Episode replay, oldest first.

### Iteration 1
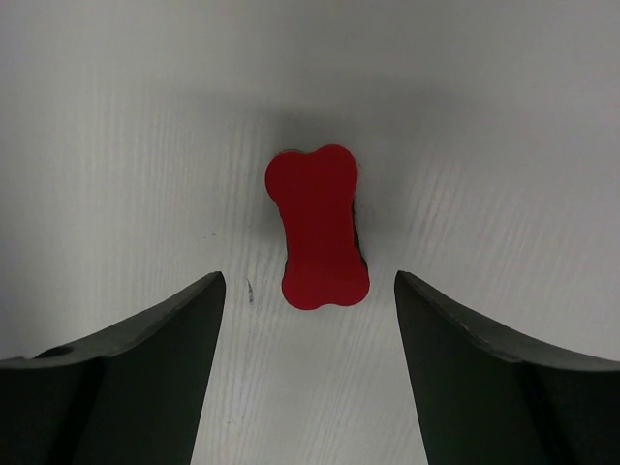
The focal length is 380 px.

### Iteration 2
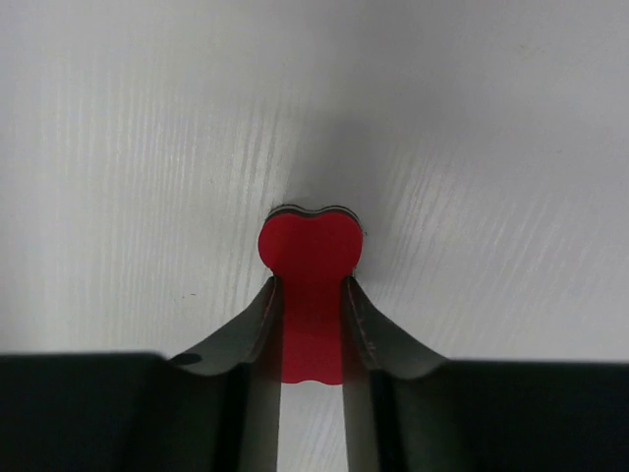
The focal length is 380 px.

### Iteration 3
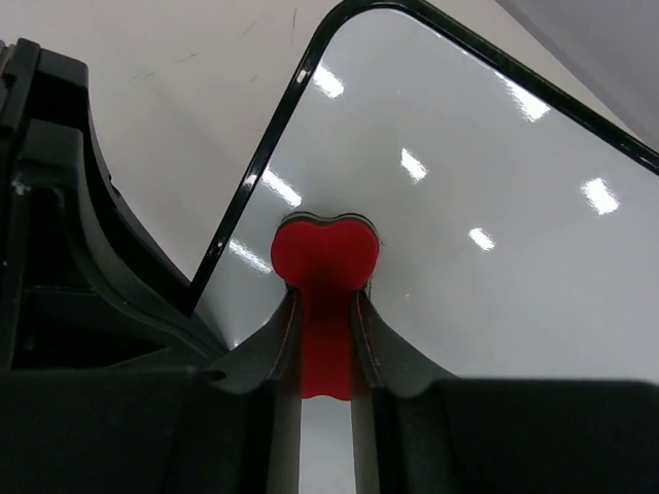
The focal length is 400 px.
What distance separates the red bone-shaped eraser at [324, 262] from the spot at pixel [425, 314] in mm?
approximately 58 mm
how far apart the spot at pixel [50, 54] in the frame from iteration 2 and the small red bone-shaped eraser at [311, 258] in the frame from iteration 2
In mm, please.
approximately 124 mm
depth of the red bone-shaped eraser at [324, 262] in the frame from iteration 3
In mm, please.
approximately 151 mm
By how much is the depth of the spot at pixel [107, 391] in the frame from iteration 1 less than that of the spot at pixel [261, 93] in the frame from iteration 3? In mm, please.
275 mm
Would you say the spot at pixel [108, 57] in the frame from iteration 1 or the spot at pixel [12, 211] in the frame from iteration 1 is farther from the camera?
the spot at pixel [12, 211] in the frame from iteration 1
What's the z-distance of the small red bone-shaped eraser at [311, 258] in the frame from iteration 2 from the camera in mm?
approximately 141 mm
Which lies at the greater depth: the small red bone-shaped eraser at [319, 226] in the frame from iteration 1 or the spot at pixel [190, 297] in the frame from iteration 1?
the small red bone-shaped eraser at [319, 226] in the frame from iteration 1
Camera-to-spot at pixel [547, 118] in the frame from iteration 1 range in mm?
approximately 165 mm
